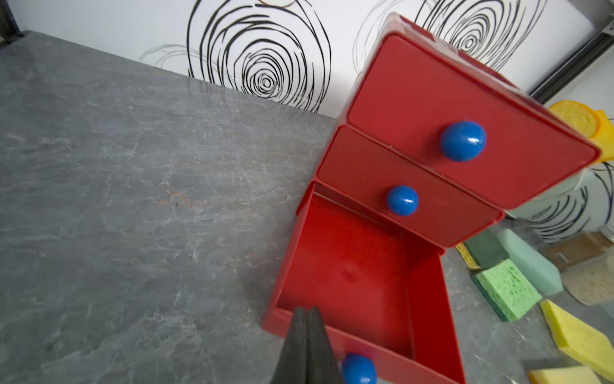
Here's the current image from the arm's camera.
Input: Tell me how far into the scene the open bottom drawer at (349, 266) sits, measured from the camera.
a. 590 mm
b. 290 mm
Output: b
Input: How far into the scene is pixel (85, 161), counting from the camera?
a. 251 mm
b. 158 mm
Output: a
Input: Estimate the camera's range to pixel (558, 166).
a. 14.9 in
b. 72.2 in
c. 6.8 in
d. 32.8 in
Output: c
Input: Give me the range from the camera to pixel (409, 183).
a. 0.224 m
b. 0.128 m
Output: a
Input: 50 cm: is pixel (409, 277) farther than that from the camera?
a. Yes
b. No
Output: b
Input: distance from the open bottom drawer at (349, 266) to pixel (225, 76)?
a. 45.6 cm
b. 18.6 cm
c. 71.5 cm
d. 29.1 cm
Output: a
